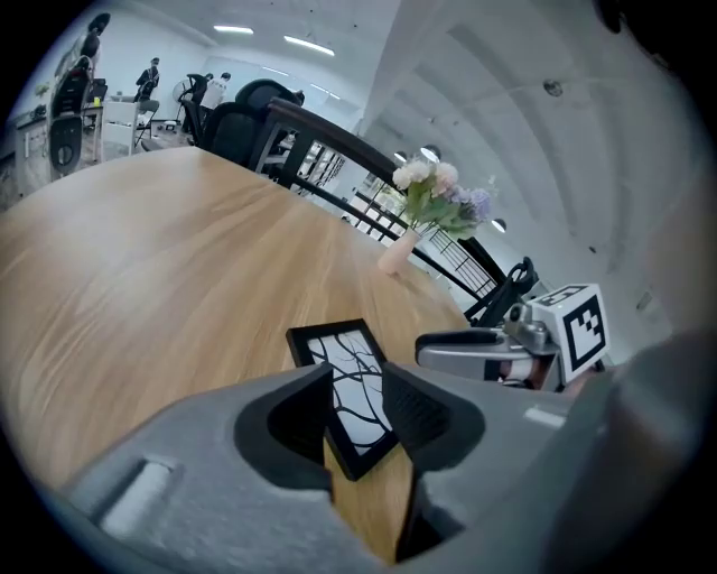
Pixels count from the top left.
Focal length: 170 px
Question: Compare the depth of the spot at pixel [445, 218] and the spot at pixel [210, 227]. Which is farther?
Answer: spot at pixel [445, 218]

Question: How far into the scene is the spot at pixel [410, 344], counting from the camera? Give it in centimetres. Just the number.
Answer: 28.5

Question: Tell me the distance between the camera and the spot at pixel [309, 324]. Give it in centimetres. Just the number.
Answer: 19.9

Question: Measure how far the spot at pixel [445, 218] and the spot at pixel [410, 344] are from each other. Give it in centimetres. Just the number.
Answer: 28.7

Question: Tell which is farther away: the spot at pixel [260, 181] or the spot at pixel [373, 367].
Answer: spot at pixel [260, 181]

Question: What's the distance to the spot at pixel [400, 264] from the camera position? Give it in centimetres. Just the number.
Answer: 44.3

